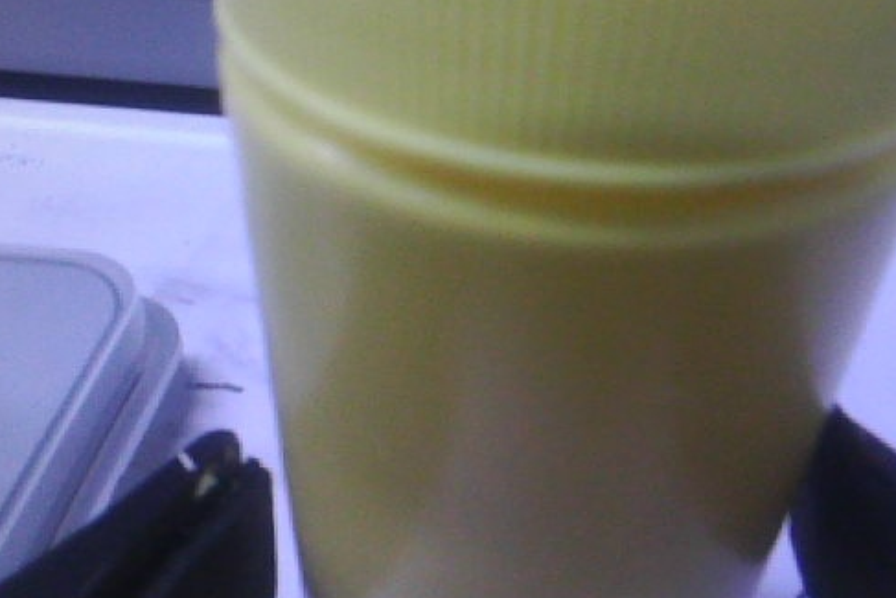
How far does the cup located at column 584, row 91 sit from the gripper fingertips?
a. 1.1 inches b. 2.5 inches c. 1.6 inches
b
